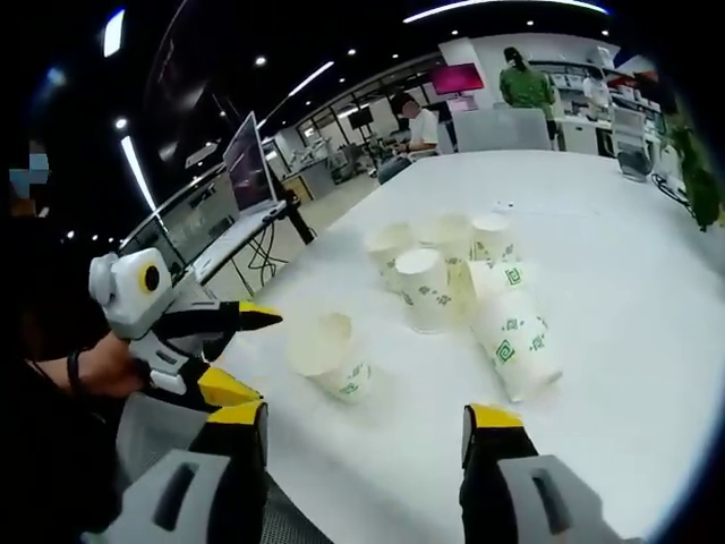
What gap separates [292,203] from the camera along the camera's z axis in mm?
662

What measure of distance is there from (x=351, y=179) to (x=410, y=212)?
498.2cm

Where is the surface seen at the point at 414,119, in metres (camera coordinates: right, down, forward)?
(0.414, -1.398, 1.538)

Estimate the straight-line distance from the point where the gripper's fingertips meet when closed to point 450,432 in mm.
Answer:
113

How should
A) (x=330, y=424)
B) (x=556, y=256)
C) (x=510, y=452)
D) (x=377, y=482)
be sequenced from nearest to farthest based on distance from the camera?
(x=510, y=452), (x=377, y=482), (x=330, y=424), (x=556, y=256)

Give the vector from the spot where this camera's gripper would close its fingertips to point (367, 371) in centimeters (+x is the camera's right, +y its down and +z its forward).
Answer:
(-0.7, 2.7, 10.7)

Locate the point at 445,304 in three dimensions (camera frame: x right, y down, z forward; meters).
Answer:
(0.093, 0.015, 0.256)

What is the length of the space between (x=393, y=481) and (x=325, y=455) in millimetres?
79

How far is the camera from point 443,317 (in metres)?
0.27

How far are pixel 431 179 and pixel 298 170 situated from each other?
15.548 feet

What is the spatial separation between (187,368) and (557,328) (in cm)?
36.1

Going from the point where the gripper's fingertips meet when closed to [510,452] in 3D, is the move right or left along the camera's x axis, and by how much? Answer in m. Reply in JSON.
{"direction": "right", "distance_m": 0.037}

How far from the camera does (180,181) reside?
12.041ft

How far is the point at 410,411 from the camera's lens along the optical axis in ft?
0.70

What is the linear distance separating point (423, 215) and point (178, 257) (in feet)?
17.59

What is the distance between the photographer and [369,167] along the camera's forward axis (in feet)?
15.64

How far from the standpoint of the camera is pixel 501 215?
0.26 meters

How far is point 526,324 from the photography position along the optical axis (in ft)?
0.53

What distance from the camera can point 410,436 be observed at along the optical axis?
0.19 meters

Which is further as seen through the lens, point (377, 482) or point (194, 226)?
point (194, 226)

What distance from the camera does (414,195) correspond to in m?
0.65

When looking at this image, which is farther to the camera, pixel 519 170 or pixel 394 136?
pixel 394 136

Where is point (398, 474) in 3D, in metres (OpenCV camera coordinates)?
(0.031, 0.166, 0.166)

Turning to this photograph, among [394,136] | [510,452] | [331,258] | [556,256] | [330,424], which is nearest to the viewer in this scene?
[510,452]

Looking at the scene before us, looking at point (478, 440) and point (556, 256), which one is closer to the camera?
point (478, 440)

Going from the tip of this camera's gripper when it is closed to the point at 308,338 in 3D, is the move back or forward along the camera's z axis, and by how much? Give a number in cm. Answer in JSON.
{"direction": "forward", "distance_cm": 9.5}

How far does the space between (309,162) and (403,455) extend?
5.50 m
